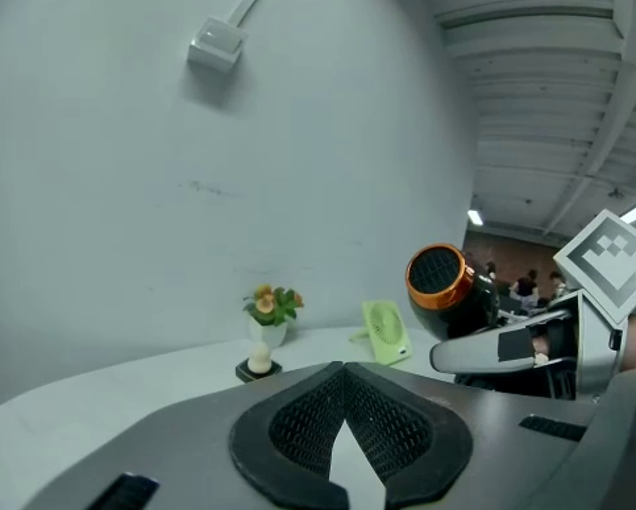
The spot at pixel (217,152) lies at roughly 33.3cm from the camera.
Of the two, the spot at pixel (310,174) and the spot at pixel (171,121), the one nearest the camera is the spot at pixel (171,121).
The range from the camera to the spot at pixel (319,186) is 48.8cm.
The distance separating the spot at pixel (493,332) and the spot at pixel (319,186) is roughly 46.2cm.
The camera's distance to the spot at pixel (424,381) comes out to 7.3cm.
From the viewpoint of this photo, the spot at pixel (236,204) is 37.9cm away.
